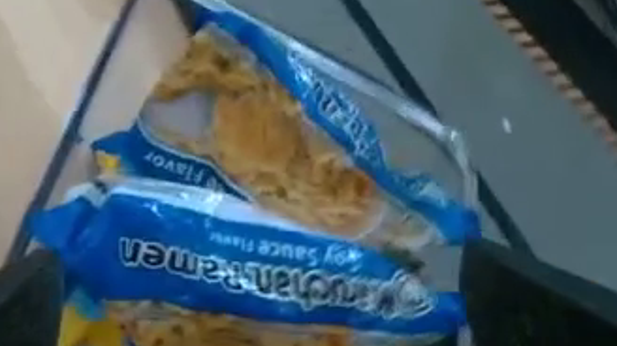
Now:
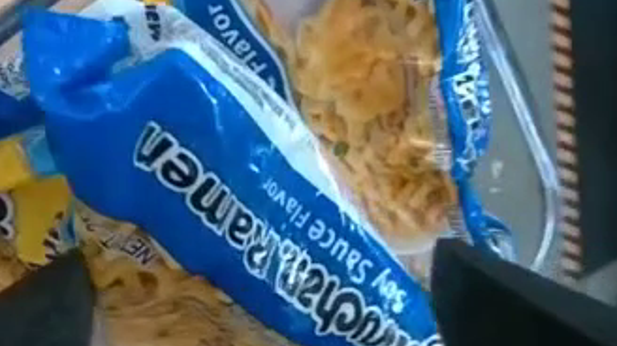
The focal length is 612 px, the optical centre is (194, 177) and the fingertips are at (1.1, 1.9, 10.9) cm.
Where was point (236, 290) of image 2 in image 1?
[233, 308]
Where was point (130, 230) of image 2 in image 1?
[148, 304]
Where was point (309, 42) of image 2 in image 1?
[219, 140]
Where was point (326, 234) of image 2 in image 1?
[272, 246]
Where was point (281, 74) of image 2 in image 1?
[215, 169]
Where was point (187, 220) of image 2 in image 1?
[174, 281]
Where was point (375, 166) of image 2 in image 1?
[309, 190]
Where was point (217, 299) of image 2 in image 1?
[228, 321]
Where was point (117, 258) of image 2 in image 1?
[149, 325]
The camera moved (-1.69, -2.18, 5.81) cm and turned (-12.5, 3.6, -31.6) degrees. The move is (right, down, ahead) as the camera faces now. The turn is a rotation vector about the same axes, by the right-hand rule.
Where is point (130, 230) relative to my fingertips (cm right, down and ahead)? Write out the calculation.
Same point in image 1: (148, 304)
Lens distortion: small
Corrected for the turn = (148, 304) rotated by (12.5, -3.6, 31.6) degrees = (88, 123)
Shift in y = 123 − 230 = -107 px
Pixels from centre = 123 − 177 = -54 px
Depth = (focal length × move down − pixels from centre × move ahead) / shift = (612 × (-2.18) − (-54) × 5.81) / (-107) = (-1334.16 − (-313.74)) / (-107) = -1020.42 / (-107) = 9.5 cm
Right of the camera = (x − centre x) × depth / focal length = (130 − 194) × 9.5 / 612 = -1.0 cm
Down from the camera = (y − centre y) × depth / focal length = (230 − 177) × 9.5 / 612 = 0.8 cm
Offset = (right, down, depth) − fingertips = (-1.0, 0.8, 9.5) − (1.1, 1.9, 10.9) = (-2.1, -1.1, -1.4) cm
Would the fingertips close on that exact spot? maybe
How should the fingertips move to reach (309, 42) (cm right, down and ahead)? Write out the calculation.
Same point in image 1: (219, 140)
Lens distortion: small
Corrected for the turn = (219, 140) rotated by (12.5, -3.6, 31.6) degrees = (236, 18)
Shift in x = 236 − 309 = -73 px
Pixels from centre = 236 − 194 = 42 px
Depth = (focal length × move right − pixels from centre × move ahead) / shift = (612 × (-1.69) − 42 × 5.81) / (-73) = (-1034.28 − 244.02) / (-73) = -1278.3 / (-73) = 17.5 cm
Right of the camera = (x − centre x) × depth / focal length = (309 − 194) × 17.5 / 612 = 3.3 cm
Down from the camera = (y − centre y) × depth / focal length = (42 − 177) × 17.5 / 612 = -3.9 cm
Offset = (right, down, depth) − fingertips = (3.3, -3.9, 17.5) − (1.1, 1.9, 10.9) = (2.2, -5.8, 6.6) cm
Would the fingertips close on that exact spot? no
